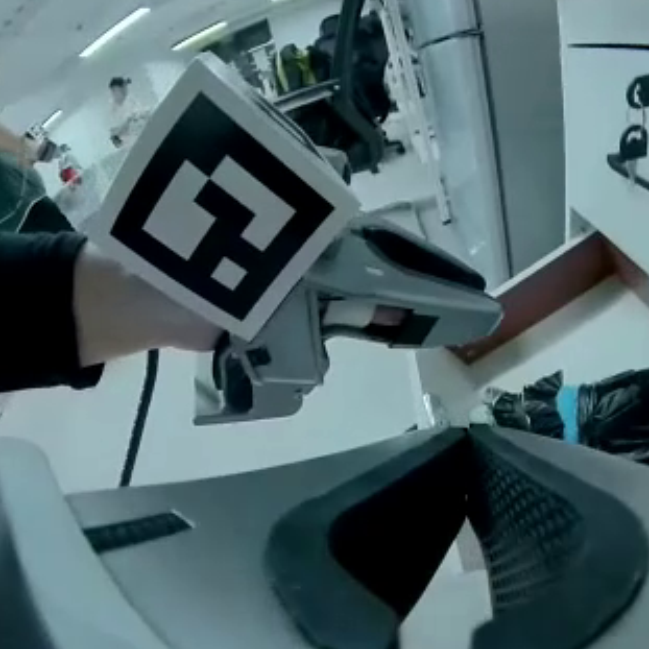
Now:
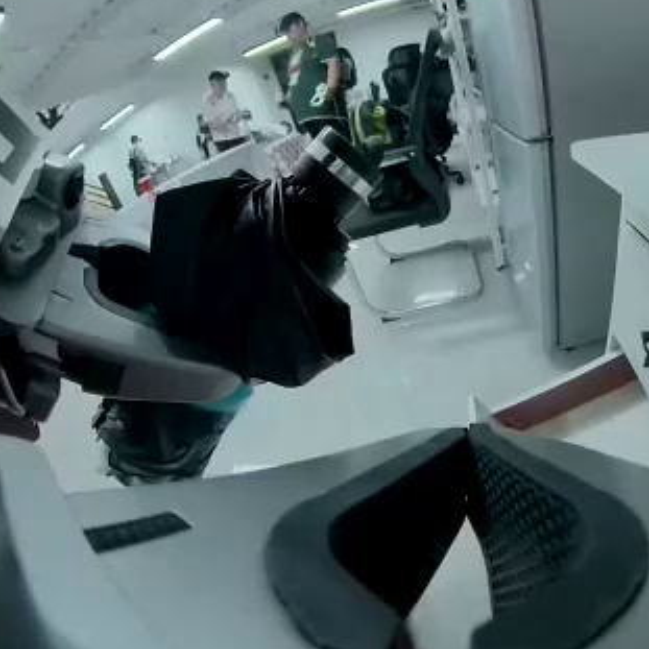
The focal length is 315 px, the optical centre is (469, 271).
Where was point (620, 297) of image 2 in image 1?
[575, 147]
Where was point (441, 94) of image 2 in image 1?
[376, 60]
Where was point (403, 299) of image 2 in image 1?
hidden
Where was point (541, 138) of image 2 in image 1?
[471, 32]
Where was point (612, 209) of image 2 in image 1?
[556, 117]
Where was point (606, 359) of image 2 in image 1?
[570, 245]
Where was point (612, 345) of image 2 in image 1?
[574, 225]
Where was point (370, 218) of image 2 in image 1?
hidden
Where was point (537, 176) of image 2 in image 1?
[470, 77]
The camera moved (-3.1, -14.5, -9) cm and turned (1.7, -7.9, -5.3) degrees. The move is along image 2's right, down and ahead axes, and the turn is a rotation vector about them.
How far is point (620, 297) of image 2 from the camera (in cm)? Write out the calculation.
Match in image 1: (575, 147)
Lens distortion: too large to triangulate
Depth by eye ≈ 39.1 cm
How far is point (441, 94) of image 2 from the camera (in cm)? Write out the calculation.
Match in image 1: (376, 60)
Lens distortion: too large to triangulate
Depth by eye ≈ 208.2 cm
